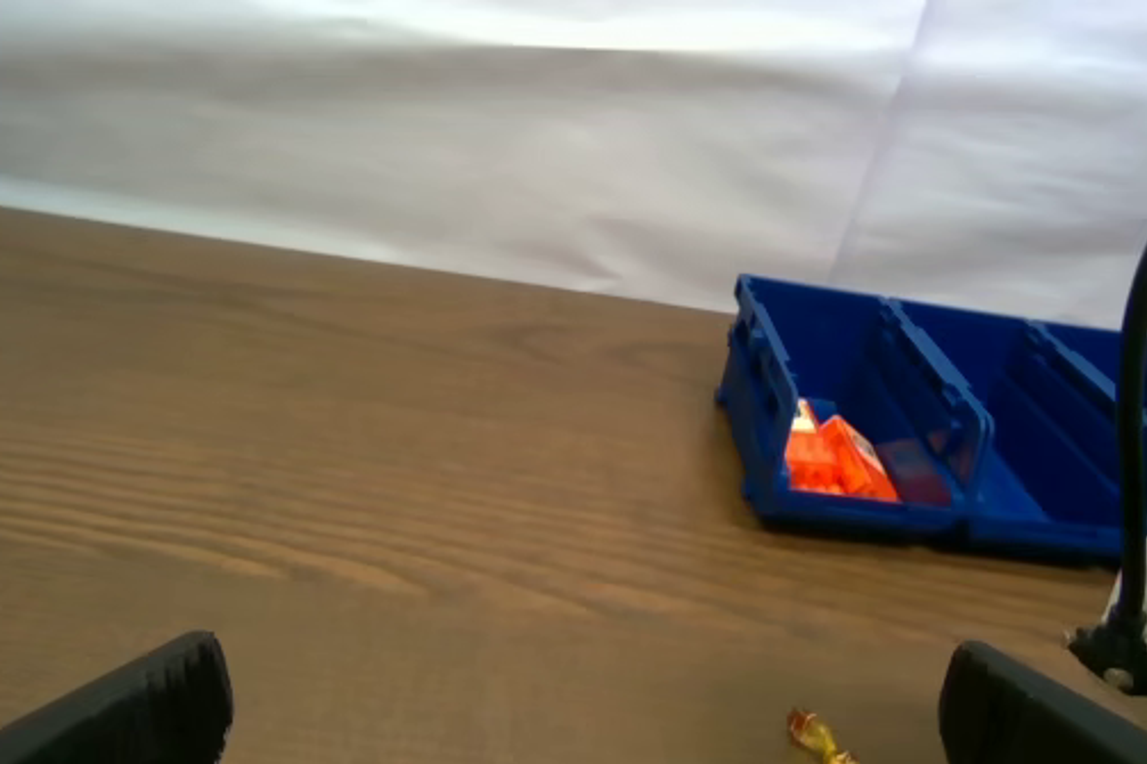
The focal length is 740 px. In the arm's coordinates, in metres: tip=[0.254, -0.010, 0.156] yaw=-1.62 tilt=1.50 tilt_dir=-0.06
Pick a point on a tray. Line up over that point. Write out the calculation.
Tray: at (952, 445)
Spot straight below the gripper: below the image
Error right in the image ≈ 0.193 m
Error up in the image ≈ 0.255 m
Image right, in the arm's axes = (cos(yaw), sin(yaw)) = (cos(-1.62), sin(-1.62)) = (-0.049, -0.999)
Image up, in the arm's axes = (-sin(yaw), cos(yaw)) = (0.999, -0.049)
Move = error right * image right + error up * image up = 0.193 * (-0.049, -0.999) + 0.255 * (0.999, -0.049) = (0.245, -0.205) m
New position = tip + move = (0.254, -0.010) + (0.245, -0.205) = (0.499, -0.215) m
Length of the move = sqrt(0.245^2 + (-0.205)^2) = 0.319 m
Lined up to begin with (within 0.02 m)? 0.319 >= 0.02, so no
